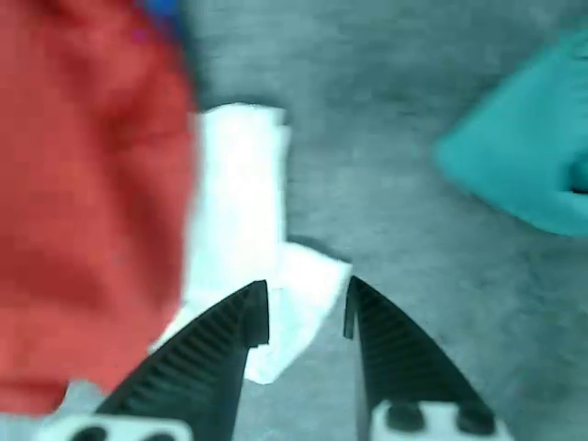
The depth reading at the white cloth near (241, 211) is 19.7cm.
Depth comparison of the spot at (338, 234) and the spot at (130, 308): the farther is the spot at (338, 234).
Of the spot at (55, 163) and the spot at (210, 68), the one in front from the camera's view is the spot at (55, 163).
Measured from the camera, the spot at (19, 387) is 17.3cm away.
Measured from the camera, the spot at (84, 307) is 14.5cm away.
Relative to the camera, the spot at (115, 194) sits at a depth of 14.8cm.
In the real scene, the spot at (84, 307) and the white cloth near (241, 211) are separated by 7.9cm, point to point.
